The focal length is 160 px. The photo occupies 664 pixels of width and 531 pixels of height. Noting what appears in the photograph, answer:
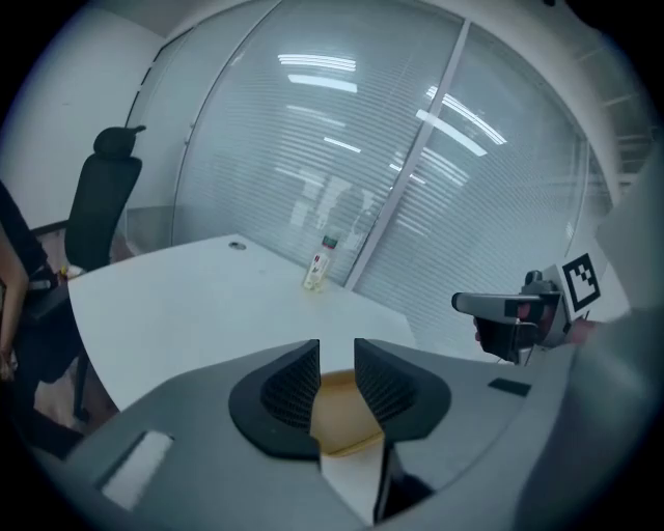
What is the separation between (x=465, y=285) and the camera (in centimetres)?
55.3

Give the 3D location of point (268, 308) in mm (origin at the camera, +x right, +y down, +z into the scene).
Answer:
(-155, 103, 348)

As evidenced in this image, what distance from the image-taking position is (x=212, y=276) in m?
0.344

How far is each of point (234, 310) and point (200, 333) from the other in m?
0.088

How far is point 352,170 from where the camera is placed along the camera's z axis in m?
0.502

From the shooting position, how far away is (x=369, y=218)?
0.543 m

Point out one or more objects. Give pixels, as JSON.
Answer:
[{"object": "container", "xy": [339, 415]}]

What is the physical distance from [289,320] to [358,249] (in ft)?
1.179

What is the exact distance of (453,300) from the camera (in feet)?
0.563

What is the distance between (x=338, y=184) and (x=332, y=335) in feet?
1.609

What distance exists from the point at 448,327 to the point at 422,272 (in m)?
0.331

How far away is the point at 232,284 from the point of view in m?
0.358

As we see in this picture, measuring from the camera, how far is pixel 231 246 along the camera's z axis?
1.673 ft

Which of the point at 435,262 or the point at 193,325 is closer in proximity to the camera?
the point at 193,325

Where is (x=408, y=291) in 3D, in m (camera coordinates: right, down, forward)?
(0.307, 0.111, 0.604)

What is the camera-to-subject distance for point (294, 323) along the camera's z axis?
346 mm

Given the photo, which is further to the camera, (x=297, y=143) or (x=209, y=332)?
(x=297, y=143)

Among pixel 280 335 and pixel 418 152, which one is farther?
pixel 418 152
